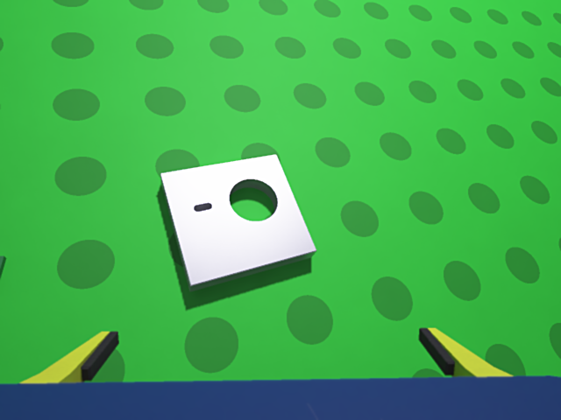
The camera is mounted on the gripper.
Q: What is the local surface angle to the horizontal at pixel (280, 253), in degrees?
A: 0 deg.
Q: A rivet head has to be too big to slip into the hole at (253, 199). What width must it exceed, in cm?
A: 3 cm.
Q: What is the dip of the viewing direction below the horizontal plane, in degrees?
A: 58 deg.
